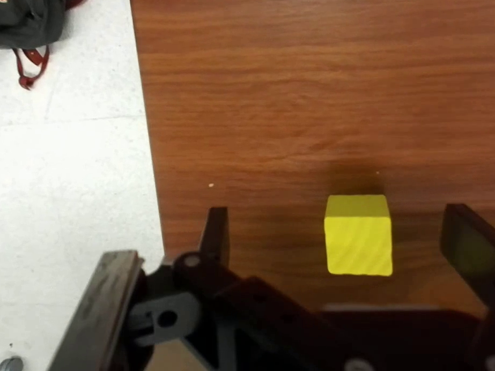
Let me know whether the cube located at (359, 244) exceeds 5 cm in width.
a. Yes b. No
b.
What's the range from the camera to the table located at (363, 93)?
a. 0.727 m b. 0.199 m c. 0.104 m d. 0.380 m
b.
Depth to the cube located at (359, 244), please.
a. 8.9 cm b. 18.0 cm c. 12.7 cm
b.
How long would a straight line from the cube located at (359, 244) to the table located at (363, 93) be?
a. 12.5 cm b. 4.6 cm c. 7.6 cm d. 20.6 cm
c.
